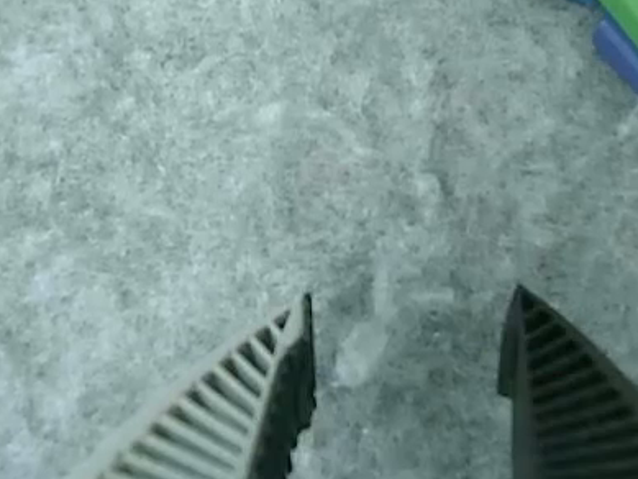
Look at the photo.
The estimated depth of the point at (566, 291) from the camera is 14.4 cm.
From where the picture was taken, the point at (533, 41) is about 15.5 cm away.
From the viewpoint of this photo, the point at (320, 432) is 14.5 cm away.
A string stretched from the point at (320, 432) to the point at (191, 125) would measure 7.0 cm.
